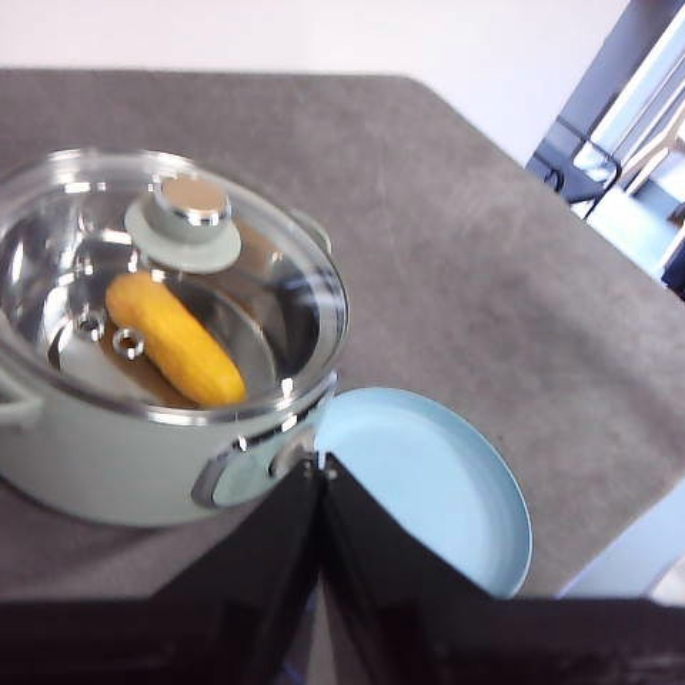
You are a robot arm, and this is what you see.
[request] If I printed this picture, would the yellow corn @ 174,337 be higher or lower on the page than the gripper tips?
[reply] higher
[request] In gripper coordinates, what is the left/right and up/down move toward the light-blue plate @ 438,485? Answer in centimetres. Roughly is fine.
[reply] 10 to the right, 23 down
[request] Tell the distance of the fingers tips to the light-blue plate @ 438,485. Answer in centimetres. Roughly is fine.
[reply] 42
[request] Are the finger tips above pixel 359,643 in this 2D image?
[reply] yes
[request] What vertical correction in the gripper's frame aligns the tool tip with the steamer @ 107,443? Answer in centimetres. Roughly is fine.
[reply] 10 down
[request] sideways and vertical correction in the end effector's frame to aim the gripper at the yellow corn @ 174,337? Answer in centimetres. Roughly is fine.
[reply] 10 to the left, 8 down
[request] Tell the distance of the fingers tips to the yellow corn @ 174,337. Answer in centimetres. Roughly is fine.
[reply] 33
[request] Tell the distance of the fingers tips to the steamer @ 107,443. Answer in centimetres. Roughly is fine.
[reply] 24
